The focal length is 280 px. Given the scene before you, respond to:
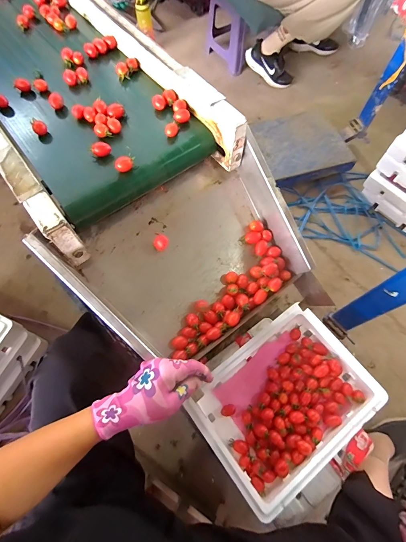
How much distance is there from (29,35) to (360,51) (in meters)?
1.489

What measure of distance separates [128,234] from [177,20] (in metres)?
1.601

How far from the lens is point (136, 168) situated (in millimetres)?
493

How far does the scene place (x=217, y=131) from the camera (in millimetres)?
522

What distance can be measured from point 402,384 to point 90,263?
89.2 cm

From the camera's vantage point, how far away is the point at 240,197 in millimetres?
601

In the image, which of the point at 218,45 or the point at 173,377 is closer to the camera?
the point at 173,377

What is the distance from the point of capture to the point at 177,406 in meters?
0.377

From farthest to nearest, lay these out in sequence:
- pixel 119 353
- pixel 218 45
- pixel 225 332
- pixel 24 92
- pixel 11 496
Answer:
pixel 218 45
pixel 24 92
pixel 225 332
pixel 119 353
pixel 11 496

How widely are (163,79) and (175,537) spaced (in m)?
0.840

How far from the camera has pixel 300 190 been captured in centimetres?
107.1

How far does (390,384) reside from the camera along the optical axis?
0.820 m

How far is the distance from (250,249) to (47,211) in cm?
36.7

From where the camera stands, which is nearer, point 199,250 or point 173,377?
point 173,377

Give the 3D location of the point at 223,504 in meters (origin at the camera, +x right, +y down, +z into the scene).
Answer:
(0.051, 0.587, 0.717)

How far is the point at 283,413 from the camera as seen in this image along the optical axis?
23.34 inches

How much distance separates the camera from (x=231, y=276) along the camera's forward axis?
0.554 metres

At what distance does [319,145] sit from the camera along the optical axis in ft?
3.517

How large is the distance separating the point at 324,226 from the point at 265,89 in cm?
76.6

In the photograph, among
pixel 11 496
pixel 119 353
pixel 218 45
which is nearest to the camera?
pixel 11 496

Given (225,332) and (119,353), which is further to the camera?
(225,332)

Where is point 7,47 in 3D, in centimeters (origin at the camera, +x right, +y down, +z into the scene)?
(-44.3, -50.5, 64.4)

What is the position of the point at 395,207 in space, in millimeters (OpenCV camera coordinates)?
(674, -222, 995)
